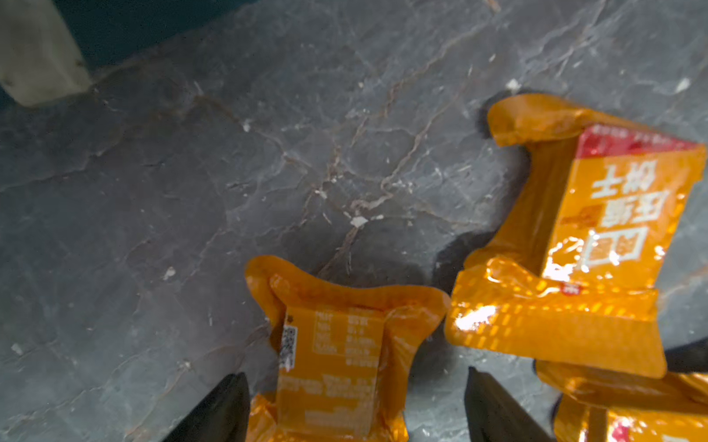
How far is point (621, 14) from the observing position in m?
0.093

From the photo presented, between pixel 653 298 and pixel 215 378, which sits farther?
pixel 215 378

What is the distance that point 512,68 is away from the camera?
0.095 metres

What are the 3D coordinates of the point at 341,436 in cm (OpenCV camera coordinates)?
(-0.4, 6.4, 9.1)

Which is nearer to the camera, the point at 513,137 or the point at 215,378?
the point at 513,137

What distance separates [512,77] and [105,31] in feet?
0.437

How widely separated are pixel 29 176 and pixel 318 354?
0.118 m

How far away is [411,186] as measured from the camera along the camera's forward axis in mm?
101

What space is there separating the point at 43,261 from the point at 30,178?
0.028 m

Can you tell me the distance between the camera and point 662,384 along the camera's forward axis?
0.099 meters

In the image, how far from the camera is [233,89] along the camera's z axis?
3.87 inches

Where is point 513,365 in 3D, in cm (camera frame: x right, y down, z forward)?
(5.9, 5.0, 10.8)

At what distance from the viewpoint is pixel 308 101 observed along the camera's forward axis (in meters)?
0.098

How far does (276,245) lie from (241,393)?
0.047m

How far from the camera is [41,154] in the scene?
102 mm

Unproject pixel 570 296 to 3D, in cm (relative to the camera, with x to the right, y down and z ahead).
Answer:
(6.6, 2.2, 9.0)

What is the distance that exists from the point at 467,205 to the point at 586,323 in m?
0.049

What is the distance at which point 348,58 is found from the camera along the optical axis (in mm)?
96

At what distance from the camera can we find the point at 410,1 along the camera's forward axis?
0.307 ft

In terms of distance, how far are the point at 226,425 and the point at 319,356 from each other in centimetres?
3.3
